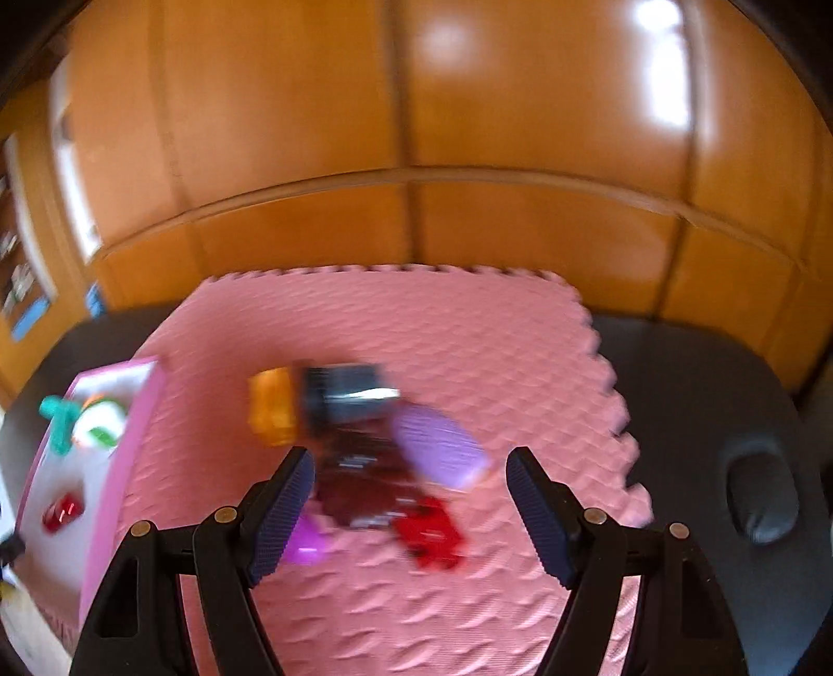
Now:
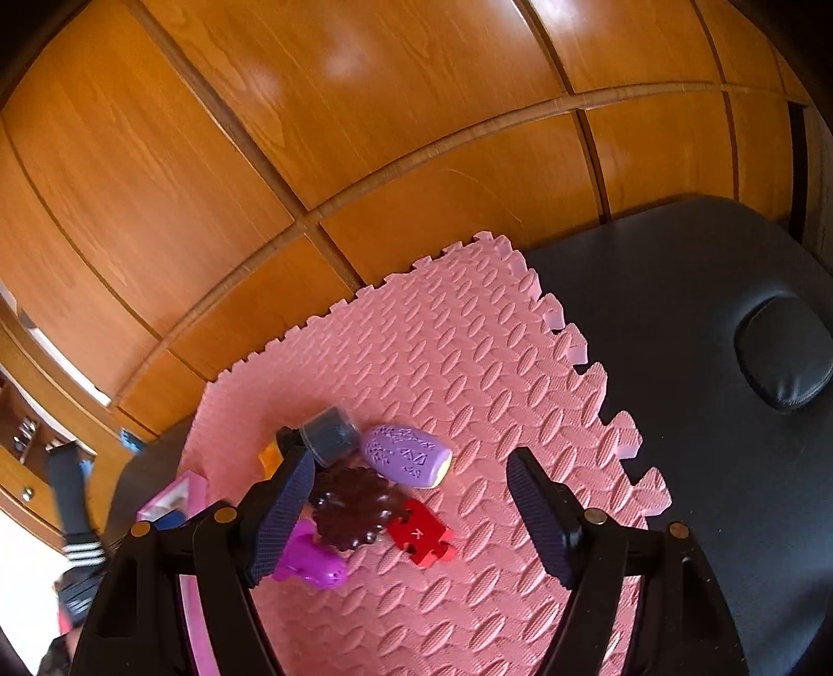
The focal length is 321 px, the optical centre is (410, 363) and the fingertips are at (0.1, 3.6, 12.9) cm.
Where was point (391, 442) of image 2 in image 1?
[430, 428]
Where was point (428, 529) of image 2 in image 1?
[441, 534]
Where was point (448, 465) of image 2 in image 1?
[482, 475]
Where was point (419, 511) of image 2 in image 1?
[436, 512]
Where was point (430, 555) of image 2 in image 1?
[435, 562]
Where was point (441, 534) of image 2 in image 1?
[453, 544]
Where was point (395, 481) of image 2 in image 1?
[420, 469]
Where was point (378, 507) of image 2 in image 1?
[392, 492]
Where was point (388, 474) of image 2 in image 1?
[415, 459]
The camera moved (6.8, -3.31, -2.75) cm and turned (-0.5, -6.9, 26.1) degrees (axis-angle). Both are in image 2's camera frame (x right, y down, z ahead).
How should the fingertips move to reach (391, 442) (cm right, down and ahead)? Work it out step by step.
Same point in image 1: (430, 428)
Lens distortion: small
Without the rotation = (430, 428) rotated by (0.5, 6.9, -26.1) degrees = (495, 402)
Disparity in x = 495 - 391 = 104 px
Pixels from centre = 495 - 410 = 85 px
Depth = (focal length * move right - pixels from centre * move ahead) / disparity = (321 * 6.8 - 85 * (-2.75)) / 104 = (2182.8 - (-233.75)) / 104 = 2416.55 / 104 = 23.2 cm
Right of the camera = (x - centre x) * depth / focal length = (391 - 410) * 23.2 / 321 = -1.4 cm
Down from the camera = (y - centre y) * depth / focal length = (442 - 363) * 23.2 / 321 = 5.7 cm
Offset = (right, down, depth) - fingertips = (-1.4, 5.7, 23.2) - (0.1, 3.6, 12.9) = (-1.5, 2.1, 10.3) cm
Between the fingers? no
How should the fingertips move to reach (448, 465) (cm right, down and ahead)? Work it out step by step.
Same point in image 1: (482, 475)
Lens distortion: small
Without the rotation = (482, 475) rotated by (0.5, 6.9, -26.1) degrees = (566, 423)
Disparity in x = 566 - 448 = 118 px
Pixels from centre = 566 - 410 = 156 px
Depth = (focal length * move right - pixels from centre * move ahead) / disparity = (321 * 6.8 - 156 * (-2.75)) / 118 = (2182.8 - (-429)) / 118 = 2611.8 / 118 = 22.1 cm
Right of the camera ~ 2.8 cm
Down from the camera ~ 7.3 cm
Offset = (right, down, depth) - fingertips = (2.8, 7.3, 22.1) - (0.1, 3.6, 12.9) = (2.7, 3.7, 9.2) cm
Between the fingers? no
